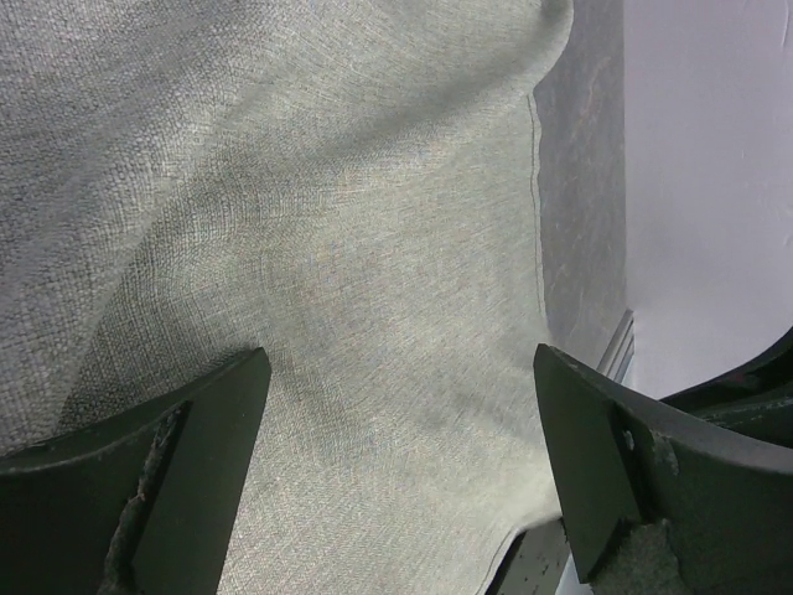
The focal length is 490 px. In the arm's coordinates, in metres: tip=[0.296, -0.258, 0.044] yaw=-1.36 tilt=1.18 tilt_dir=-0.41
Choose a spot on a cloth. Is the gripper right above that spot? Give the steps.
Cloth: at (299, 179)
Spot straight below the gripper: (310, 350)
Gap right in the picture ≈ -0.007 m
Gap up in the picture ≈ 0.058 m
Picture right, in the arm's axes = (cos(yaw), sin(yaw)) = (cos(-1.36), sin(-1.36)) = (0.209, -0.978)
Picture up, in the arm's axes = (-sin(yaw), cos(yaw)) = (0.978, 0.209)
Move = gap right × picture right + gap up × picture up = -0.007 × (0.209, -0.978) + 0.058 × (0.978, 0.209) = (0.055, 0.019) m
New position = tip + move = (0.296, -0.258) + (0.055, 0.019) = (0.351, -0.239) m
Distance to move = √(0.055² + 0.019²) = 0.058 m
Lined up (within 0.02 m)? 0.058 ≥ 0.02, so no
